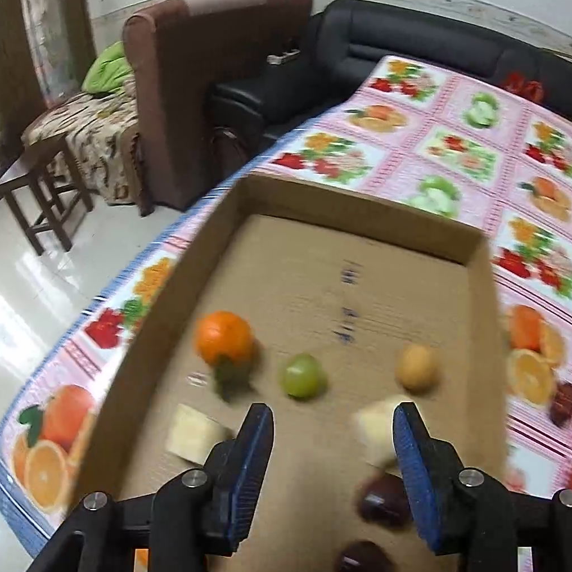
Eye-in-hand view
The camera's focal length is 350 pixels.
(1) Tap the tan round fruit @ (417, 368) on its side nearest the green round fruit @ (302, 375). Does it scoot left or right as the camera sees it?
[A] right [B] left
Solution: [A]
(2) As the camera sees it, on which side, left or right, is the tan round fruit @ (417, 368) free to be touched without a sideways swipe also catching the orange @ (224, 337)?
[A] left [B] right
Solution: [B]
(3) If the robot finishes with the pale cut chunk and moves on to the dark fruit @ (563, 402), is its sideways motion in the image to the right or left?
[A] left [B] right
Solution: [B]
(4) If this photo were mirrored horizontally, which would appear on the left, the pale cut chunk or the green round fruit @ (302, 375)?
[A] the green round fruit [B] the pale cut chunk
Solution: [A]
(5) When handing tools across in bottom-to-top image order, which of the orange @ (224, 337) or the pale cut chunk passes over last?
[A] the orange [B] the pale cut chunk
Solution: [A]
